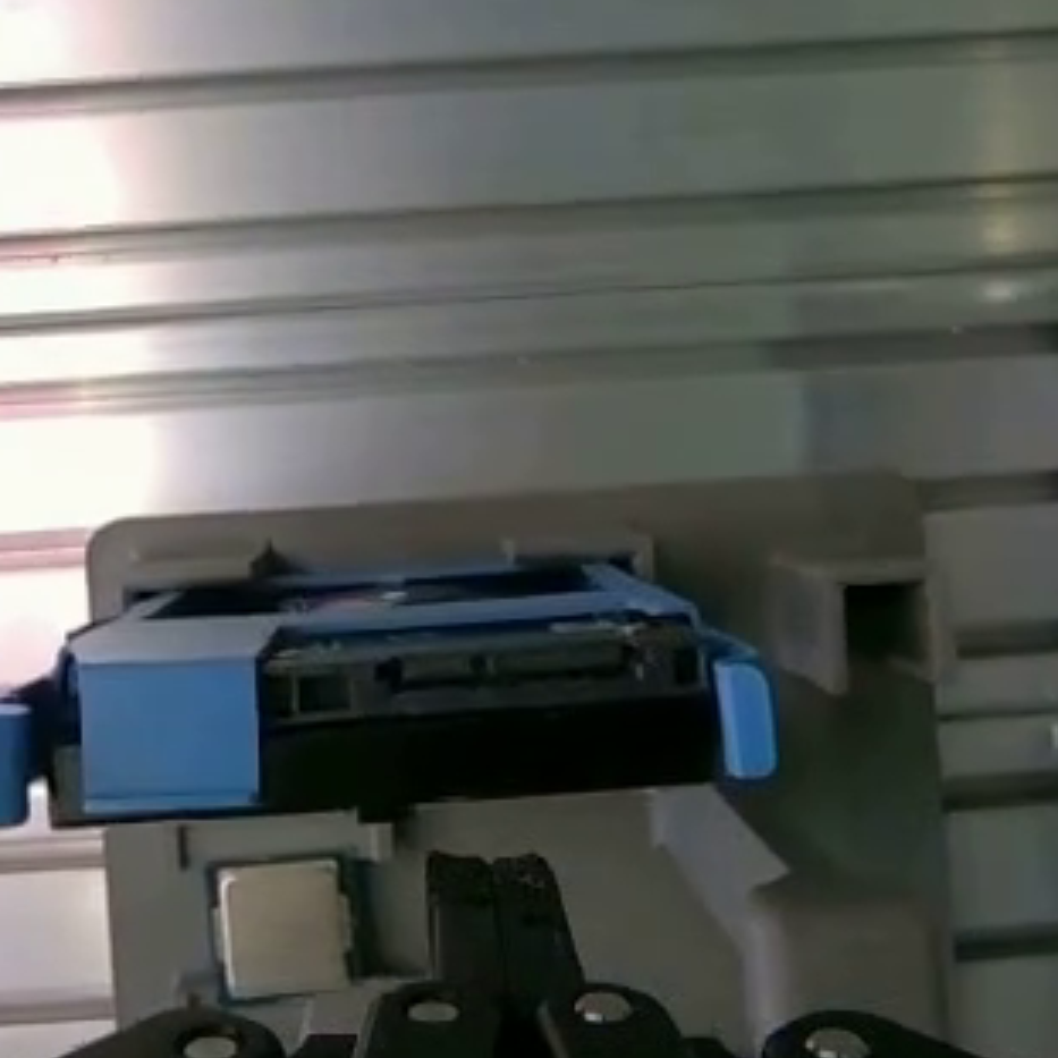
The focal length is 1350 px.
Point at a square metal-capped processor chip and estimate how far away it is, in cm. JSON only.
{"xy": [280, 910], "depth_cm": 33.1}
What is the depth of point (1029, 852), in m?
0.35
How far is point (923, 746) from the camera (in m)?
0.35
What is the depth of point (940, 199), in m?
0.36
